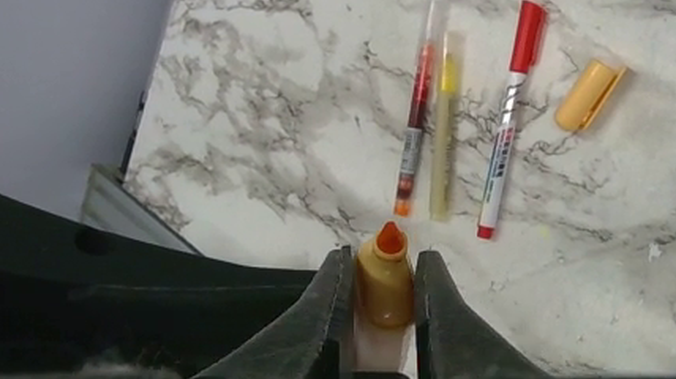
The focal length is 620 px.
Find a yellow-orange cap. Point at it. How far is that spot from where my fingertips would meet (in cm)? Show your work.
Where the fingertips would meet: pixel (394, 265), depth ≈ 14.9 cm
Yellow-orange cap: pixel (591, 95), depth ≈ 32.5 cm
Ahead = object depth - fingertip depth = 32.5 - 14.9 = 17.6 cm
Right of the fingertips ≈ 9.7 cm
Down from the fingertips ≈ -6.6 cm
Straight-line distance = √(ahead² + right² + down²) = √(17.6² + 9.7² + (-6.6)²) = 21.2 cm
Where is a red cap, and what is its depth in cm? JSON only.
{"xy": [528, 37], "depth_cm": 35.7}
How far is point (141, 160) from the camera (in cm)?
60.0
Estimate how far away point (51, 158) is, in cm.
60.8
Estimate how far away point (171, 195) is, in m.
0.570
